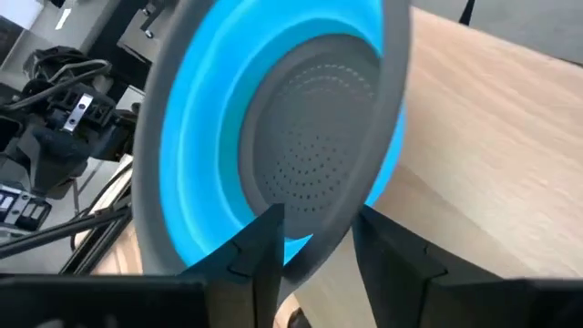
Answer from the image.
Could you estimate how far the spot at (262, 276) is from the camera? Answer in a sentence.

Along the camera's viewing axis, the spot at (262, 276) is 66 mm out.

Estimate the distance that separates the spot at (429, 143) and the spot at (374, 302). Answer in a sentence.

The spot at (429, 143) and the spot at (374, 302) are 114 mm apart.

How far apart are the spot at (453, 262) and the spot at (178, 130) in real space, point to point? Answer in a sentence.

The estimated distance from the spot at (178, 130) to the spot at (453, 262) is 190 mm.

